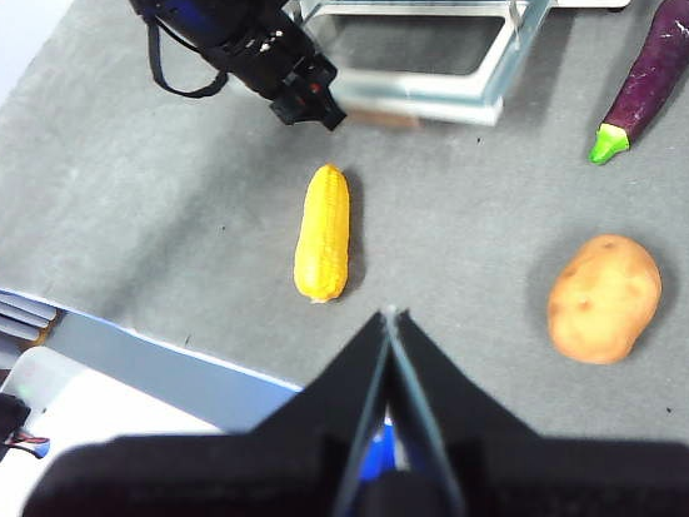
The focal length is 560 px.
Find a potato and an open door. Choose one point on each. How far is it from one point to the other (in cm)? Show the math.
Potato: at (604, 297), depth ≈ 36.4 cm
Open door: at (412, 48), depth ≈ 60.8 cm
Difference in the image plane ≈ 26.0 cm
Depth difference = 60.8 - 36.4 = 24.4 cm
Total distance = sqrt(difference in the image plane^2 + depth difference^2) = sqrt(26.0^2 + 24.4^2) = 35.7 cm
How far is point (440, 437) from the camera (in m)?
0.078
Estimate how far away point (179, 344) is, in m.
0.539
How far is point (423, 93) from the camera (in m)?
0.491
